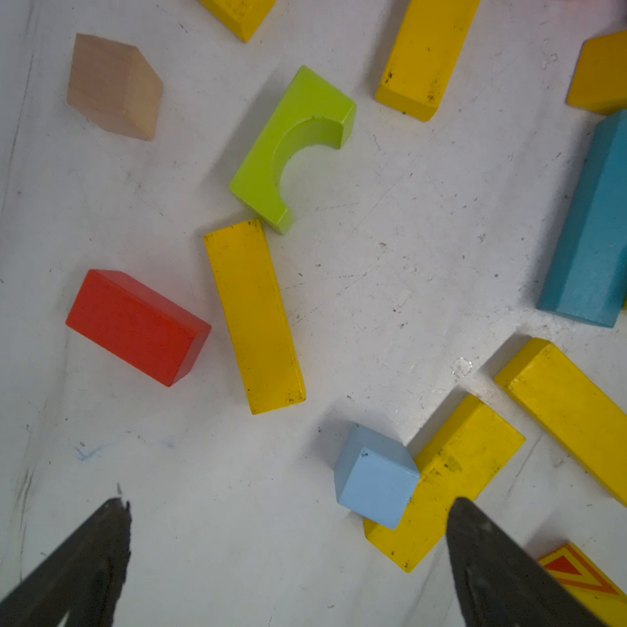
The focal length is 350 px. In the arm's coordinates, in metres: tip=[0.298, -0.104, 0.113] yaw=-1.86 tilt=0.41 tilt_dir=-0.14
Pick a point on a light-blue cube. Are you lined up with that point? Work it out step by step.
Light-blue cube: pixel (378, 475)
Where the gripper would land: (289, 407)
Gap right in the image ≈ 0.042 m
Gap up in the image ≈ -0.025 m
Image right, in the arm's axes = (cos(yaw), sin(yaw)) = (cos(-1.86), sin(-1.86)) = (-0.285, -0.958)
Image up, in the arm's axes = (-sin(yaw), cos(yaw)) = (0.958, -0.285)
Move = gap right × image right + gap up × image up = 0.042 × (-0.285, -0.958) + (-0.025) × (0.958, -0.285) = (-0.036, -0.033) m
New position = tip + move = (0.298, -0.104) + (-0.036, -0.033) = (0.262, -0.137) m
Distance to move = √((-0.036)² + (-0.033)²) = 0.049 m
Lined up (within 0.02 m)? 0.049 ≥ 0.02, so no
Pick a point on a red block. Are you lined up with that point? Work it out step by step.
Red block: pixel (124, 316)
Where the gripper would land: (289, 407)
Gap right in the image ≈ -0.078 m
Gap up in the image ≈ 0.045 m
Image right, in the arm's axes = (cos(yaw), sin(yaw)) = (cos(-1.86), sin(-1.86)) = (-0.285, -0.958)
Image up, in the arm's axes = (-sin(yaw), cos(yaw)) = (0.958, -0.285)
Move = gap right × image right + gap up × image up = -0.078 × (-0.285, -0.958) + 0.045 × (0.958, -0.285) = (0.065, 0.062) m
New position = tip + move = (0.298, -0.104) + (0.065, 0.062) = (0.363, -0.042) m
Distance to move = √(0.065² + 0.062²) = 0.090 m
Lined up (within 0.02 m)? 0.090 ≥ 0.02, so no
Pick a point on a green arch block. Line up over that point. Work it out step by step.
Green arch block: pixel (312, 118)
Where the gripper would land: (289, 407)
Gap right in the image ≈ 0.011 m
Gap up in the image ≈ 0.127 m
Image right, in the arm's axes = (cos(yaw), sin(yaw)) = (cos(-1.86), sin(-1.86)) = (-0.285, -0.958)
Image up, in the arm's axes = (-sin(yaw), cos(yaw)) = (0.958, -0.285)
Move = gap right × image right + gap up × image up = 0.011 × (-0.285, -0.958) + 0.127 × (0.958, -0.285) = (0.119, -0.047) m
New position = tip + move = (0.298, -0.104) + (0.119, -0.047) = (0.417, -0.151) m
Distance to move = √(0.119² + (-0.047)²) = 0.128 m
Lined up already (within 0.02 m)? 0.128 ≥ 0.02, so no
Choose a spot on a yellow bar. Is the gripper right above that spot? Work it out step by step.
Yellow bar: pixel (235, 244)
Where the gripper would land: (289, 407)
Gap right in the image ≈ -0.026 m
Gap up in the image ≈ 0.078 m
Image right, in the arm's axes = (cos(yaw), sin(yaw)) = (cos(-1.86), sin(-1.86)) = (-0.285, -0.958)
Image up, in the arm's axes = (-sin(yaw), cos(yaw)) = (0.958, -0.285)
Move = gap right × image right + gap up × image up = -0.026 × (-0.285, -0.958) + 0.078 × (0.958, -0.285) = (0.082, 0.003) m
New position = tip + move = (0.298, -0.104) + (0.082, 0.003) = (0.380, -0.101) m
Distance to move = √(0.082² + 0.003²) = 0.082 m
Lined up (within 0.02 m)? 0.082 ≥ 0.02, so no
